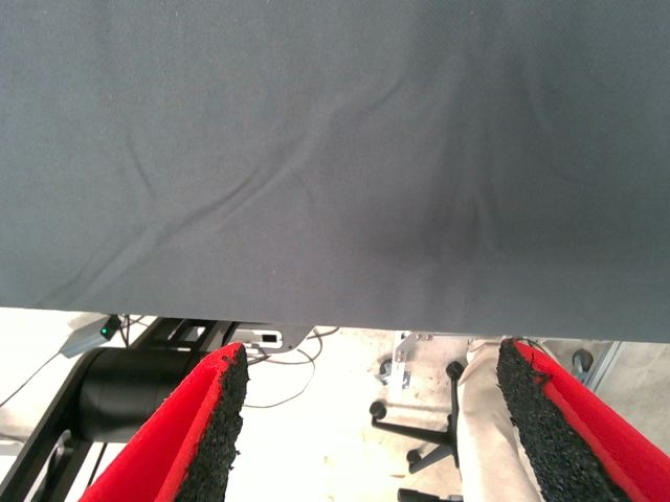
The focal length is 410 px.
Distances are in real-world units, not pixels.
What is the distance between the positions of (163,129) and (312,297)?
11.2 cm

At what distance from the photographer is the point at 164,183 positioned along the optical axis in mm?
192

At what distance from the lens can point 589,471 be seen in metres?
0.065

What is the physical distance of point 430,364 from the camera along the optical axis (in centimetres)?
160.7

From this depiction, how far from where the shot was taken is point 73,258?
0.218m

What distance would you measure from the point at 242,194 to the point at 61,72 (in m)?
0.088

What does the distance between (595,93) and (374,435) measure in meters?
1.971

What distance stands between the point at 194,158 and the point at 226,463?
14.3 cm

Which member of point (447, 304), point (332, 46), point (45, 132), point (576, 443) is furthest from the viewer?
point (447, 304)

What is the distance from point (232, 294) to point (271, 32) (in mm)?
134

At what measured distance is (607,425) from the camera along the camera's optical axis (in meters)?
0.068

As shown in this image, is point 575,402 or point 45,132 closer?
point 575,402

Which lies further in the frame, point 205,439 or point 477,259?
point 477,259

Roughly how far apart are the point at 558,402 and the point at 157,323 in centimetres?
69.3

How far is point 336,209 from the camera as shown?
7.71 inches

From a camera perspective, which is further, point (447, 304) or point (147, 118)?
point (447, 304)

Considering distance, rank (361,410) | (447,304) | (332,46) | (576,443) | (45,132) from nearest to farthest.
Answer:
(576,443) < (332,46) < (45,132) < (447,304) < (361,410)

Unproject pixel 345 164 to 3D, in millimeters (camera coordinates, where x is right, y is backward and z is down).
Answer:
(4, -183, -43)

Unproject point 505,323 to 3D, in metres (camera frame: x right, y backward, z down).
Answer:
(0.095, -0.229, 0.037)

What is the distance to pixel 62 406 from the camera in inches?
18.40

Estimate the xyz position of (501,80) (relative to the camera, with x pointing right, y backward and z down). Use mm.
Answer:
(66, -160, -72)

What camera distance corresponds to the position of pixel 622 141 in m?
0.171

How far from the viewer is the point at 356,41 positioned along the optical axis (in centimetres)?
15.5
